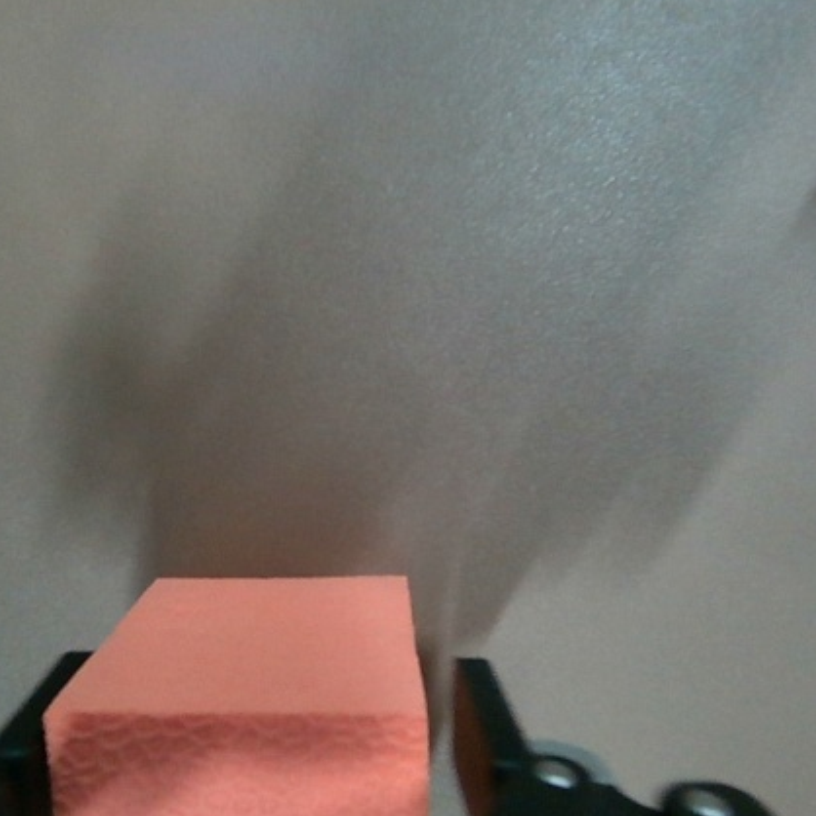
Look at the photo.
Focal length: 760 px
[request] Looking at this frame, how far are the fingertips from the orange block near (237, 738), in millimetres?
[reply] 53 mm
